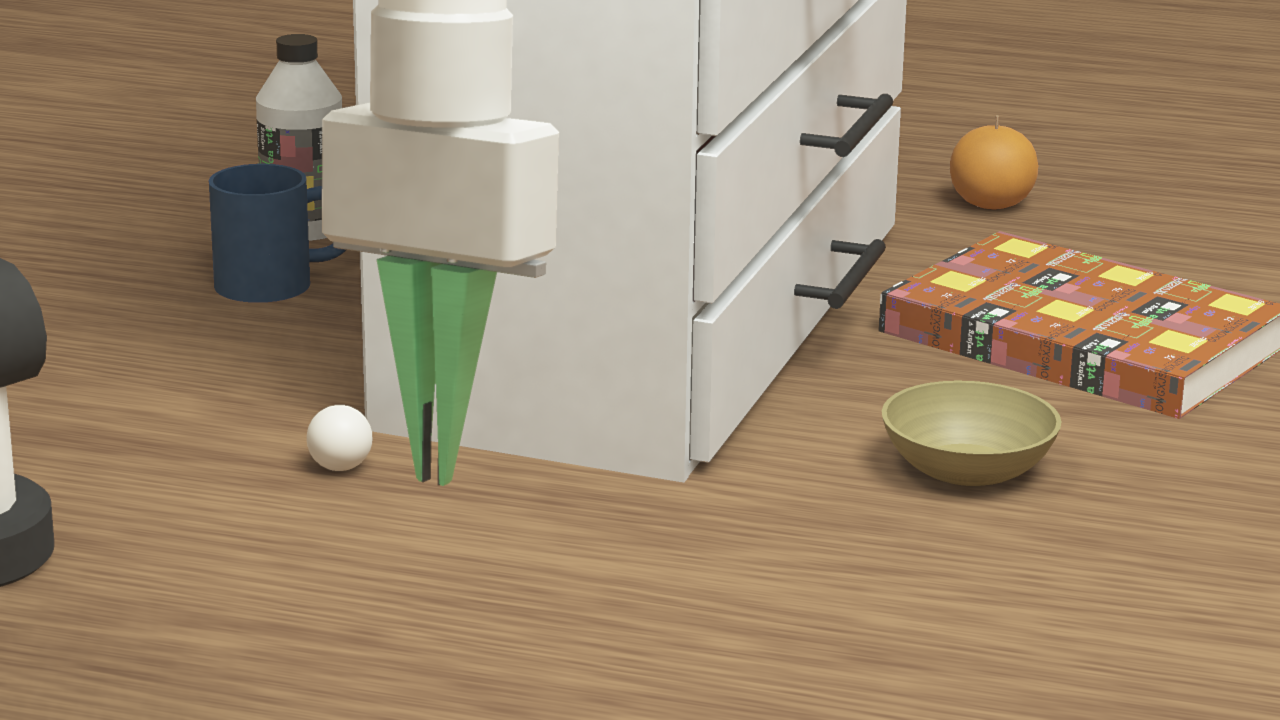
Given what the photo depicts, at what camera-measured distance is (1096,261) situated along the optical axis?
192.5cm

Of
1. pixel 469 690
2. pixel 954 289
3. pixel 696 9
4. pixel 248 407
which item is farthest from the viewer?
pixel 954 289

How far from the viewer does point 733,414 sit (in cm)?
169.2

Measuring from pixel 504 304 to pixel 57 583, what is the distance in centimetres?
31.6

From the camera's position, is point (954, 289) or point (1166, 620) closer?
point (1166, 620)

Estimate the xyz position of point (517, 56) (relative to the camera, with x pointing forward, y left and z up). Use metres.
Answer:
(1.583, 0.071, 0.176)

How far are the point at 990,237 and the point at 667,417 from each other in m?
0.423

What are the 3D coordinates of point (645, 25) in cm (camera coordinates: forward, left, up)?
(154.9, -0.3, 19.0)

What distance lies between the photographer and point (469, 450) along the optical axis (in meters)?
1.689

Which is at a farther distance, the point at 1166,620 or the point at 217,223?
the point at 217,223

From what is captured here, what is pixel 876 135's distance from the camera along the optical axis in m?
1.949

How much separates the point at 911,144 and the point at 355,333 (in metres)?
0.593

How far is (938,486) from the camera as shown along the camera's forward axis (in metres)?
1.651

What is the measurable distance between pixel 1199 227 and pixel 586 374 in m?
0.638

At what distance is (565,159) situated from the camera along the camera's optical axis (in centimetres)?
159.7

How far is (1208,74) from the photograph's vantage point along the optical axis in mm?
2443

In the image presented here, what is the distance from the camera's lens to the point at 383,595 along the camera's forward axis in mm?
1513
